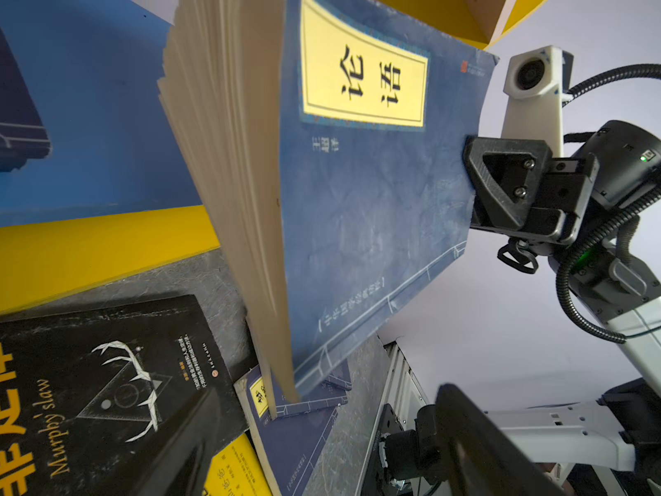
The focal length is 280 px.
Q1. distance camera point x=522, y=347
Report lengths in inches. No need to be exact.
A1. 27 inches

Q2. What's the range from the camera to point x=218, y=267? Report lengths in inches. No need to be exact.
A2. 15 inches

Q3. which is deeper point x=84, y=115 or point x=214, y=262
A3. Point x=214, y=262

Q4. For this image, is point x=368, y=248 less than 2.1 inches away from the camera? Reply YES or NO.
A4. NO

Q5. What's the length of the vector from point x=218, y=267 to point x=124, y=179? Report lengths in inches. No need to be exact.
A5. 9 inches

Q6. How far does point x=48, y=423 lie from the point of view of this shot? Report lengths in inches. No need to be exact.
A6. 7 inches

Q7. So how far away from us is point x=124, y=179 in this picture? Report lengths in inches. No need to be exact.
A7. 7 inches

